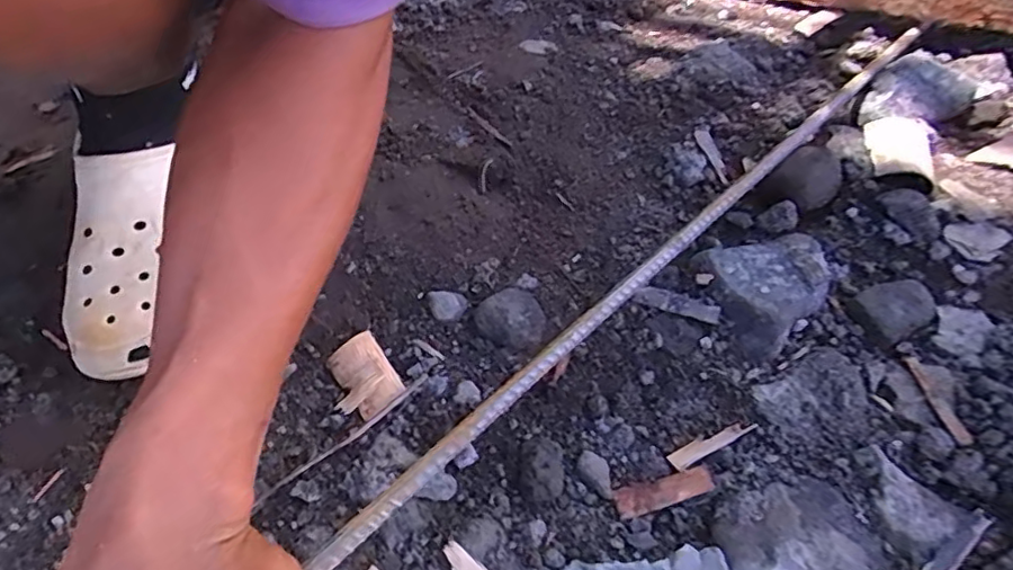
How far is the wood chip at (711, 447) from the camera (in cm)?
38.2
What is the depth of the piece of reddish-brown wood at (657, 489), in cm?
37.5
